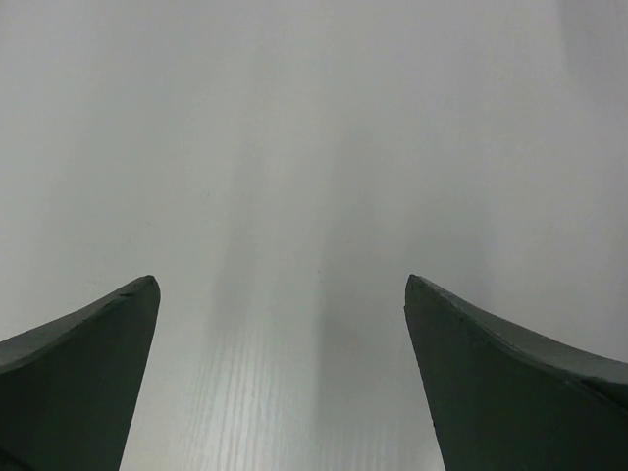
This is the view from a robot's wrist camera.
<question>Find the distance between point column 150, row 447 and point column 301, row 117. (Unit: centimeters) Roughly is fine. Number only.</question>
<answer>22</answer>
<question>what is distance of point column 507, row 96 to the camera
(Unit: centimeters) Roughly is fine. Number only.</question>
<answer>25</answer>
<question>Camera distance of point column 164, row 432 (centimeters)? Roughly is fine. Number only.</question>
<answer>23</answer>
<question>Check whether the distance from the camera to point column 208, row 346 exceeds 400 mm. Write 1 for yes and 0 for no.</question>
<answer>0</answer>
